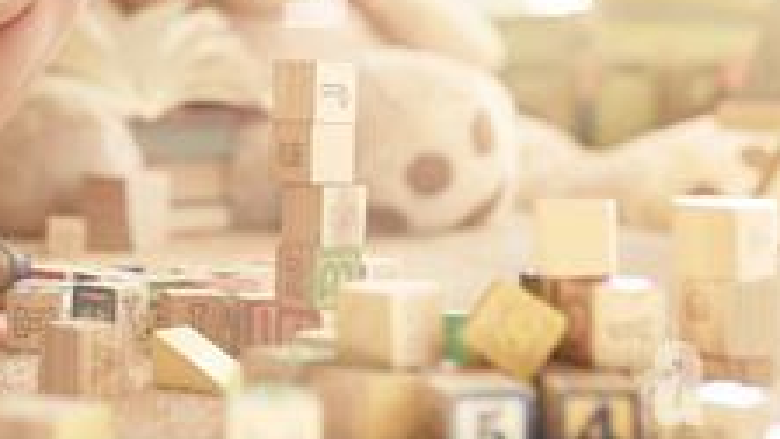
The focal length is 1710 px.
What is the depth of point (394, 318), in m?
0.647
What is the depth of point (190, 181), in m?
1.844
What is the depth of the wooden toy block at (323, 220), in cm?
87.9
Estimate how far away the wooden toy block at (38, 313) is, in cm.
88.4
